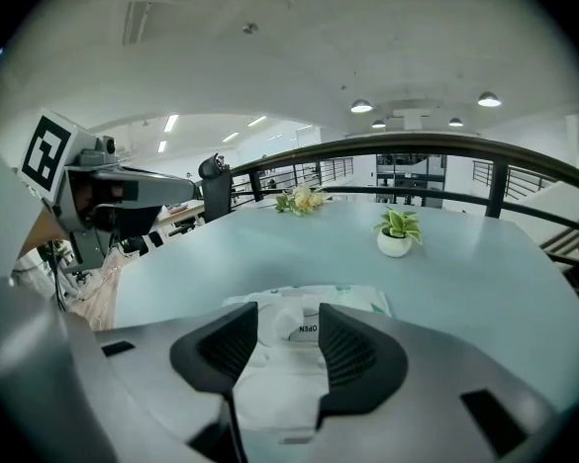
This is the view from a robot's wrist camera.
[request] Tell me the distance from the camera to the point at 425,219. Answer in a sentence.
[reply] Looking through the camera, the point at 425,219 is about 34.4 centimetres away.
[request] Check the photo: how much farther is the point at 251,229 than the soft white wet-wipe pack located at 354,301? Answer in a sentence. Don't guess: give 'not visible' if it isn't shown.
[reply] Seen from the camera, the point at 251,229 lies further off than the soft white wet-wipe pack located at 354,301 by about 33.7 centimetres.
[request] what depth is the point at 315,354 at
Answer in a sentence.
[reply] The distance between the lens and the point at 315,354 is 9.8 centimetres.
